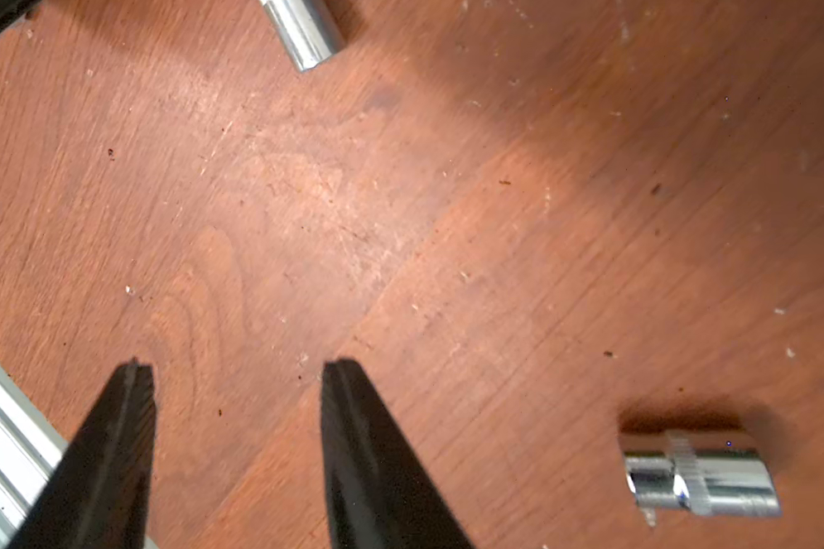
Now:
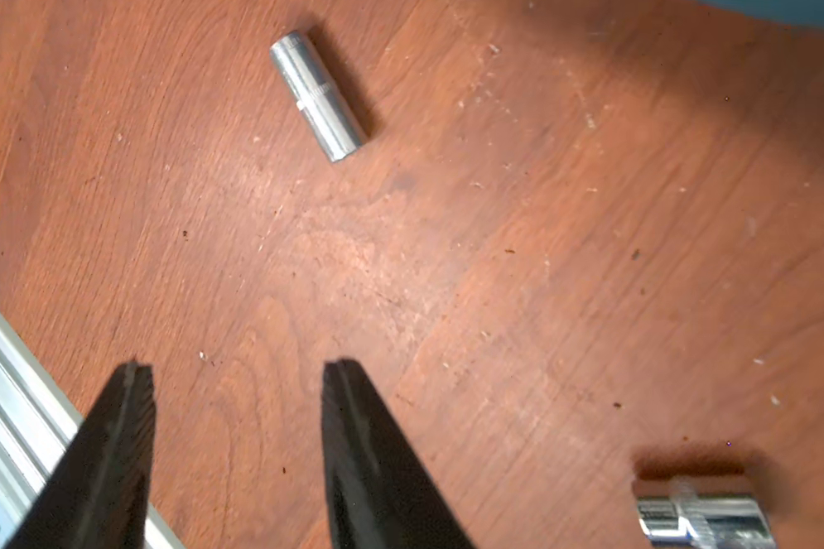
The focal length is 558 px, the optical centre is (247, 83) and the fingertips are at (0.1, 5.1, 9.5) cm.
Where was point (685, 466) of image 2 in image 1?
[676, 419]
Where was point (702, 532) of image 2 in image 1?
[698, 493]
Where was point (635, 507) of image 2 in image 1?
[621, 461]
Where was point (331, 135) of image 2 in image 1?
[301, 38]
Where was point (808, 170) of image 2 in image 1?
out of view
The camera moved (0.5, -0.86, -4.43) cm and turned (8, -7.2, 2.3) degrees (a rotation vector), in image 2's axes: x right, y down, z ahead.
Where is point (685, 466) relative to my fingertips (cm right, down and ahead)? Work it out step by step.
Match in image 1: (676, 419)
Lens distortion: small
Corrected for the turn = (676, 419) rotated by (-8, 7.2, -2.3) degrees = (878, 565)
Disparity in x = 878 - 685 = 193 px
Pixels from centre = 878 - 247 = 631 px
Depth = (focal length * move right - pixels from centre * move ahead) / disparity = (558 * 0.5 - 631 * (-4.43)) / 193 = (279 - (-2795.33)) / 193 = 3074.33 / 193 = 15.9 cm
Right of the camera ≈ 12.5 cm
Down from the camera ≈ 10.2 cm
Offset = (right, down, depth) - fingertips = (12.5, 10.2, 15.9) - (0.1, 5.1, 9.5) = (12.4, 5.1, 6.4) cm
Is that point where the fingertips would close? no
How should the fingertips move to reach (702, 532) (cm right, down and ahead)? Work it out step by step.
Match in image 1: (698, 493)
Lens distortion: small
Corrected for the turn = (698, 493) rotated by (-8, 7.2, -2.3) degrees = (928, 673)
Disparity in x = 928 - 702 = 226 px
Pixels from centre = 928 - 247 = 681 px
Depth = (focal length * move right - pixels from centre * move ahead) / disparity = (558 * 0.5 - 681 * (-4.43)) / 226 = (279 - (-3016.83)) / 226 = 3295.83 / 226 = 14.6 cm
Right of the camera ≈ 12.0 cm
Down from the camera ≈ 11.0 cm
Offset = (right, down, depth) - fingertips = (12.0, 11.0, 14.6) - (0.1, 5.1, 9.5) = (11.9, 5.9, 5.1) cm
Is that point where the fingertips would close? no
